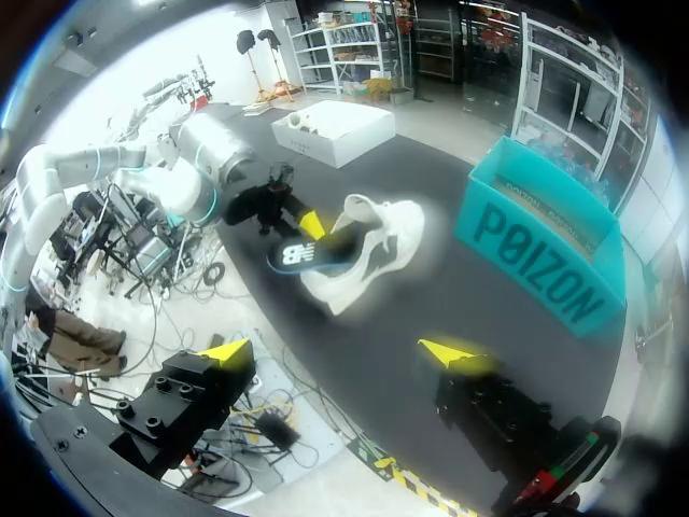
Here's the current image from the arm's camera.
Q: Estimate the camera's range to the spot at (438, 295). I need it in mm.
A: 383mm
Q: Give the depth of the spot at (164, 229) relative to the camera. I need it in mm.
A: 1680mm
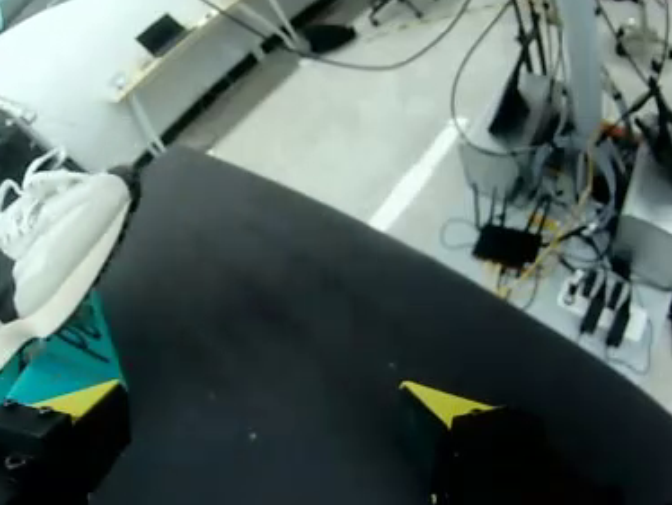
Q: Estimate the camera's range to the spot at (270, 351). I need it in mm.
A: 424mm
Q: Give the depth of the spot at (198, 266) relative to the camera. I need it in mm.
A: 575mm
